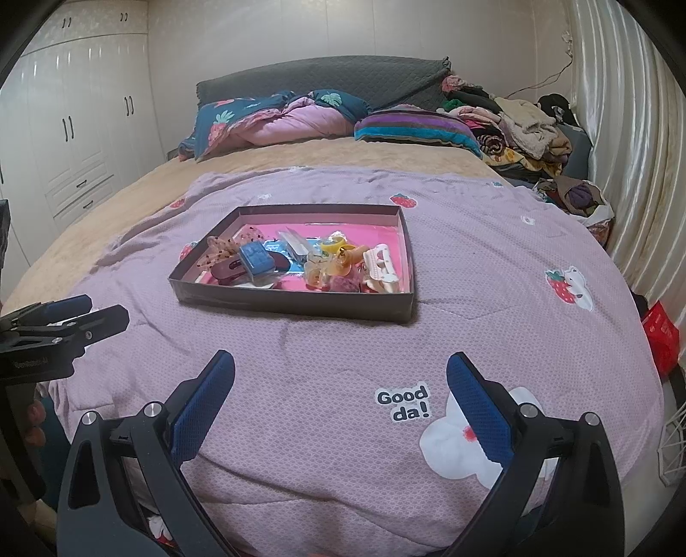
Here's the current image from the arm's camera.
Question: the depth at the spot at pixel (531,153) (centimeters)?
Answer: 118.4 cm

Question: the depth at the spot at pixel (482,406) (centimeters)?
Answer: 7.5 cm

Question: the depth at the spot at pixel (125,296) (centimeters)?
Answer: 32.3 cm

